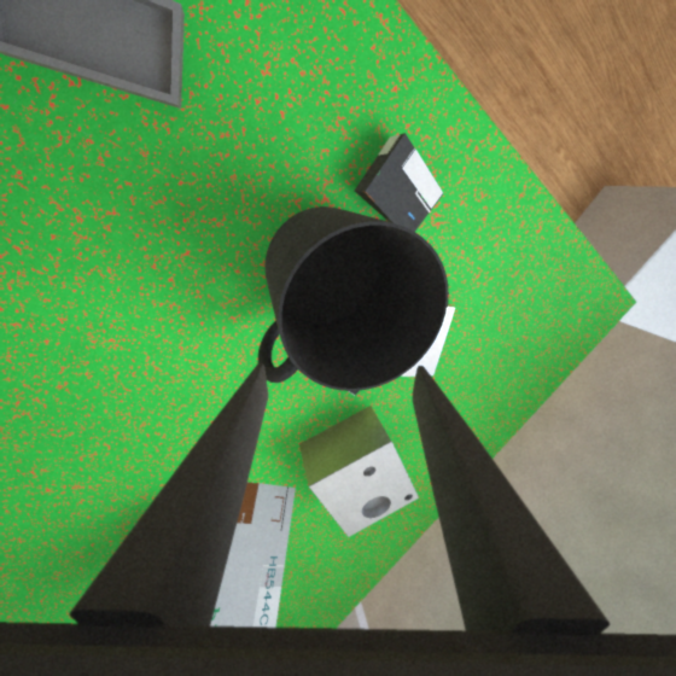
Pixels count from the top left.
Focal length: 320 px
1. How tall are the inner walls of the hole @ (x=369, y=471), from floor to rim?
0.6 cm.
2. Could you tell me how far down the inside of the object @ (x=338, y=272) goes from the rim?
10.0 cm.
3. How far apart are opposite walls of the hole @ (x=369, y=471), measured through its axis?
1.3 cm.
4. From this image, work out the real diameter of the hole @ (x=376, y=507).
3.3 cm.
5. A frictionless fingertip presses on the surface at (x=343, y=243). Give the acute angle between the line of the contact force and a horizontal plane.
90 deg.
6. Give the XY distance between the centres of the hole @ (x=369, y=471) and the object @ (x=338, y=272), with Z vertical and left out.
18.6 cm.
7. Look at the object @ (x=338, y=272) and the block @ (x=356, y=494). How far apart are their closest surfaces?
11.1 cm.
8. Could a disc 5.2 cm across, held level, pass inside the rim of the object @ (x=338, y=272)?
Yes.
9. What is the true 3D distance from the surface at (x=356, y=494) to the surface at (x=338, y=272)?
21.6 cm.
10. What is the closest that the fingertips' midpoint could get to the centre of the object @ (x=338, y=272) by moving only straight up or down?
3.1 cm.
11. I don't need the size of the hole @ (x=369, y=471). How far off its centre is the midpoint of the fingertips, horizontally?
19.0 cm.
